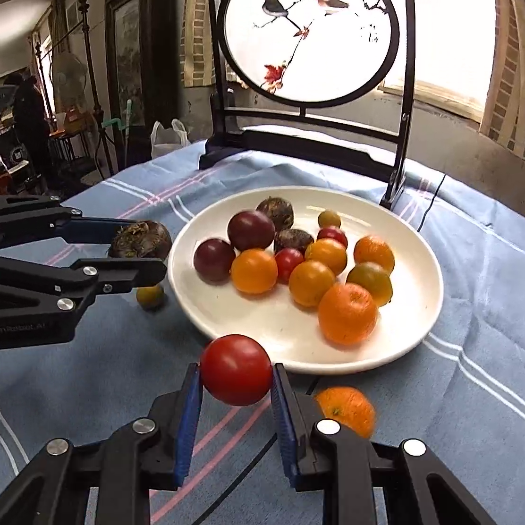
Prompt: From where this photo was taken, how far away is the red tomato? (in meters) Just the number.
Response: 0.11

Prompt: Would the red tomato make it through a 0.01 m-wide passage?
Response: no

